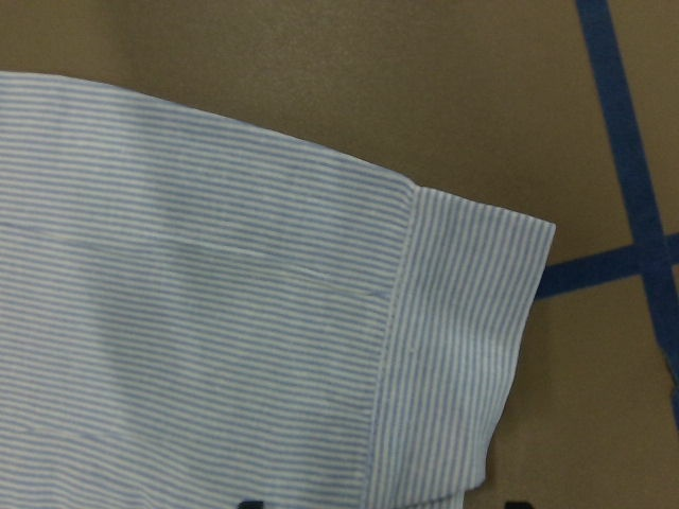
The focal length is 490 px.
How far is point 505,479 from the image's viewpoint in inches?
6.50

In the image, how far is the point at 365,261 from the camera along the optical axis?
6.36 inches

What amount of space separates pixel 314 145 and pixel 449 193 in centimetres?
4.7

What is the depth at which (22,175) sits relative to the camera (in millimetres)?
167

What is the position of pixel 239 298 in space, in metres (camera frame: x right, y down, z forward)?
(-0.034, 0.015, 0.162)

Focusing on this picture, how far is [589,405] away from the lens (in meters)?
0.163

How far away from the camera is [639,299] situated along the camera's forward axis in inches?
6.35

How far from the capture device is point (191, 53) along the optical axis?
0.539 ft

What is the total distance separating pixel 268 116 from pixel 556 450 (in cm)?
14.8

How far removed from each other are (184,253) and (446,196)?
0.287 ft

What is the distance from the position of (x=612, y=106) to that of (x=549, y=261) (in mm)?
55

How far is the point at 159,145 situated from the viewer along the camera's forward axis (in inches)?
6.46

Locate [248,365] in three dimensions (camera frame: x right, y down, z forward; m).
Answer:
(-0.030, 0.037, 0.159)

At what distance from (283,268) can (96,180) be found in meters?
0.070

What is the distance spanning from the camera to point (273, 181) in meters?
0.162

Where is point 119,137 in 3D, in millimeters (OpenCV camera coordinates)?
(-74, -39, 165)

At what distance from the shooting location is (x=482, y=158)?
0.532 feet

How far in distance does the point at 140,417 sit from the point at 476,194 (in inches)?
5.22
